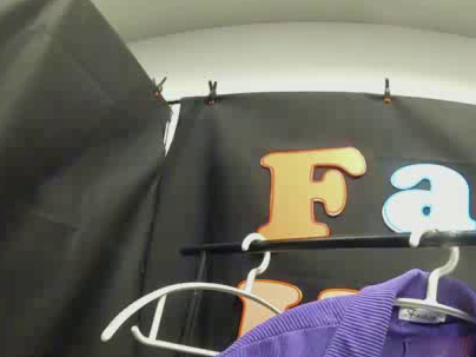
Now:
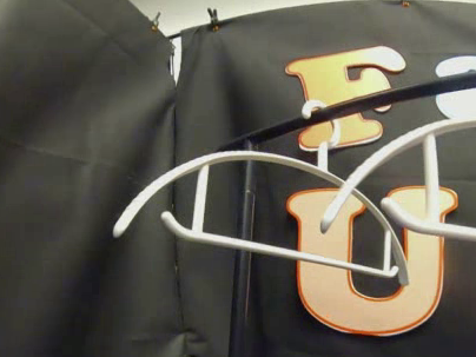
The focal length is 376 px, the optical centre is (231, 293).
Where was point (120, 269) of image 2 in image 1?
[92, 321]
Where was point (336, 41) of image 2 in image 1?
[312, 137]
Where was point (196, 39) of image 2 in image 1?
[192, 109]
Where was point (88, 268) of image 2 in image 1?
[66, 320]
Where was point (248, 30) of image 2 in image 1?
[238, 111]
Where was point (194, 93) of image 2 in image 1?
[180, 166]
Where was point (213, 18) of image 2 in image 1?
[212, 91]
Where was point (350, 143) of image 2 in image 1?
[300, 237]
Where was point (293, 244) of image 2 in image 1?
[237, 317]
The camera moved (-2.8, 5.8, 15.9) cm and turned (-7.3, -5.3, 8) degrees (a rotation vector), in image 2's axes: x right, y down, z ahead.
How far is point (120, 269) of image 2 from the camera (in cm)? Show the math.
Same point in image 1: (92, 321)
Lens distortion: too large to triangulate
Depth: about 71.8 cm
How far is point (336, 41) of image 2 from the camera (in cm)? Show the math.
Same point in image 1: (312, 137)
Lens distortion: too large to triangulate
Depth: about 69.9 cm
